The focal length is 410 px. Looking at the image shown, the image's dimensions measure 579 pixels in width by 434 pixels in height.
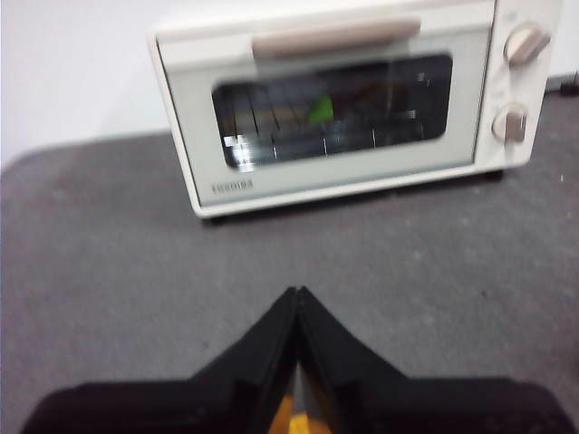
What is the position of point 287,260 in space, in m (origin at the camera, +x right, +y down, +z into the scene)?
(-0.002, 0.042, 0.391)

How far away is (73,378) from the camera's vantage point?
302 millimetres

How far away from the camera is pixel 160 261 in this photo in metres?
0.412

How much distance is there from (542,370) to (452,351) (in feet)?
0.181

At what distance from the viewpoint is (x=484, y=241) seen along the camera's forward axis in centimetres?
38.3

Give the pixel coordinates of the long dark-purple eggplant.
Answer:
[319,110]

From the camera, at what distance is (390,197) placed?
18.46 inches

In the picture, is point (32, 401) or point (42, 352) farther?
point (42, 352)

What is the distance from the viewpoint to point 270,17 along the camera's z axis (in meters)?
0.332

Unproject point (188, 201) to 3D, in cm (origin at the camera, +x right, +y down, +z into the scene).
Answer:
(-12.5, -1.9, 51.3)

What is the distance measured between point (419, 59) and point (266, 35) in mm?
144

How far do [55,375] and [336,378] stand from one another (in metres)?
0.303

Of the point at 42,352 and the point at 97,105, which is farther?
the point at 97,105

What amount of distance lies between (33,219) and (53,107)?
11.70 inches

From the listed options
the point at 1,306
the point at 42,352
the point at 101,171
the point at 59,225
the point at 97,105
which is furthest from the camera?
the point at 97,105

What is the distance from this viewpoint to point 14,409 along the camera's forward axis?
285 millimetres

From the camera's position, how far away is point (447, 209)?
1.426 feet

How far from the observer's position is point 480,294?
329 millimetres
